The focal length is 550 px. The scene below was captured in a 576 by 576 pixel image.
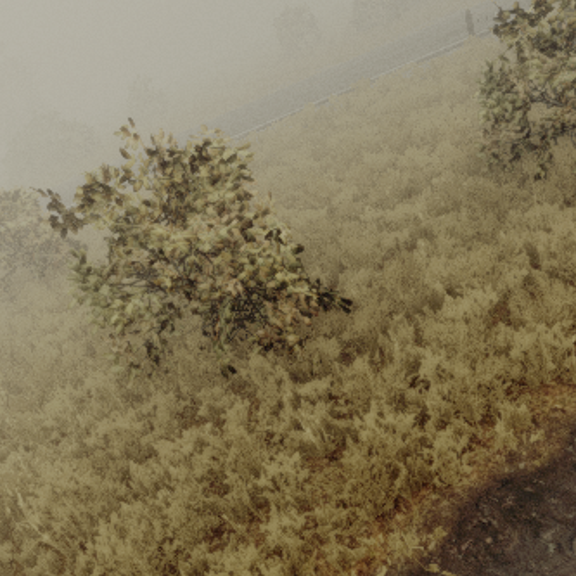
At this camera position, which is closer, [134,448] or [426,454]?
[426,454]

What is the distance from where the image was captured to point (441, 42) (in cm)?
2040

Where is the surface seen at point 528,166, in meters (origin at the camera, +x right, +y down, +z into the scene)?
(3.35, -1.70, 8.38)

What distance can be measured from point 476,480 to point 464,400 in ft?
2.26

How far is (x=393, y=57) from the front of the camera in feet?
69.4

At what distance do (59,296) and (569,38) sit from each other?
9.39m

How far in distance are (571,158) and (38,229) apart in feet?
32.8

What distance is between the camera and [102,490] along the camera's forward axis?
5129 millimetres

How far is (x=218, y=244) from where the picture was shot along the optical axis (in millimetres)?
5215

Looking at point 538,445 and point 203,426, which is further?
point 203,426

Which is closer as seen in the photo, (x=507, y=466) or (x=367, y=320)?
(x=507, y=466)

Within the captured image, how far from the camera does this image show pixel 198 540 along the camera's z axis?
4600mm

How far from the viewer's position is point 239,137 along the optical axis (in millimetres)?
19487

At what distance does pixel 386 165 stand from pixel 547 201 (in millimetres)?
4114

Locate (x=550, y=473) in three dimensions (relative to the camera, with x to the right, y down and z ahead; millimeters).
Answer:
(1908, 1375, 4291)

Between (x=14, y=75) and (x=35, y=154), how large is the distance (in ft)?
62.9

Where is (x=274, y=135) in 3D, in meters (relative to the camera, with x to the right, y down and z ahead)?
(-0.50, -4.40, 16.32)

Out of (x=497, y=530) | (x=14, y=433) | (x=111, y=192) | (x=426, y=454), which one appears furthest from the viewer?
(x=14, y=433)

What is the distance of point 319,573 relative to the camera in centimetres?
408

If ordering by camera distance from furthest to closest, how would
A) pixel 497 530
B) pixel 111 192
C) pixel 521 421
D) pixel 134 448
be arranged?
pixel 134 448 > pixel 111 192 > pixel 521 421 > pixel 497 530

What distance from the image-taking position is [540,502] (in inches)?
162

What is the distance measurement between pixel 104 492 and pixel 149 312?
6.48 feet

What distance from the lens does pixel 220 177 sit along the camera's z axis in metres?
6.00
